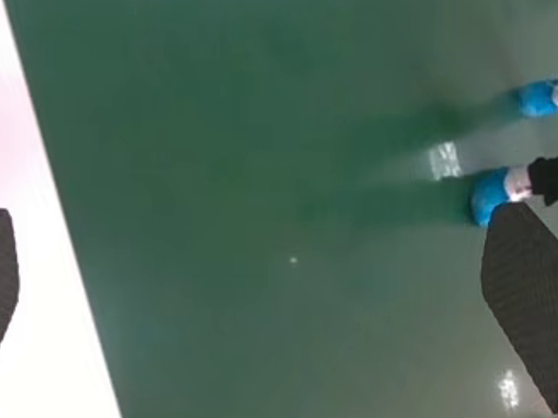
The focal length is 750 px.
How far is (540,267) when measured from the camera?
0.435ft

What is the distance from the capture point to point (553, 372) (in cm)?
13.0

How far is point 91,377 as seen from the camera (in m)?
0.401

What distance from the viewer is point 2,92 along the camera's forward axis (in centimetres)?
38.4

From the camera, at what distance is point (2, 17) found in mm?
391
